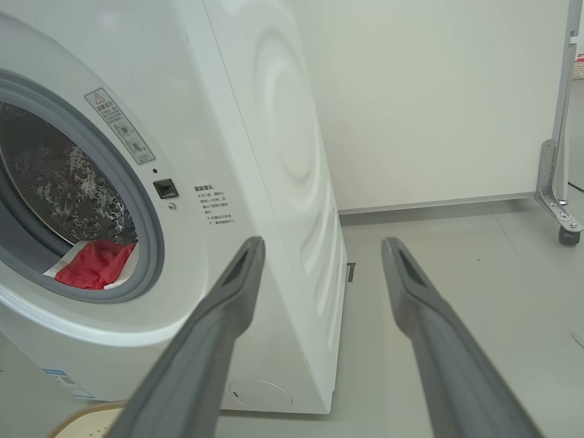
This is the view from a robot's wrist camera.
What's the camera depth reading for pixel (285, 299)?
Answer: 13.9 inches
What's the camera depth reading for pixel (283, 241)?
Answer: 14.3 inches
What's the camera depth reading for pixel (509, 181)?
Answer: 30.5 inches
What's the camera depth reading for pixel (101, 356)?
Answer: 19.5 inches
